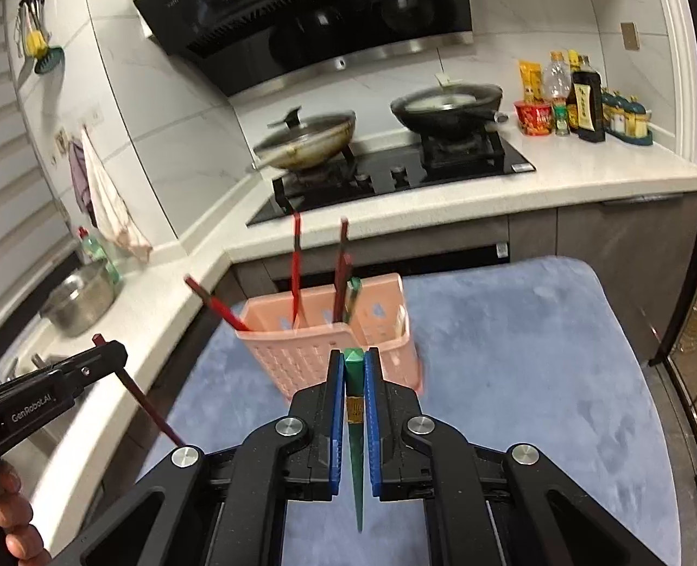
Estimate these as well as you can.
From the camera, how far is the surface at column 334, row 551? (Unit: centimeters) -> 26 centimeters.
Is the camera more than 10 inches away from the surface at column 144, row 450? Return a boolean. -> True
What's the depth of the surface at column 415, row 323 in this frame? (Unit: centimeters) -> 49 centimeters.
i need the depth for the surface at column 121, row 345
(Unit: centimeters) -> 18 centimeters.
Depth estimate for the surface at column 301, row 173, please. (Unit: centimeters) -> 98 centimeters.
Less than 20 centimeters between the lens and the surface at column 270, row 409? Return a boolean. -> False
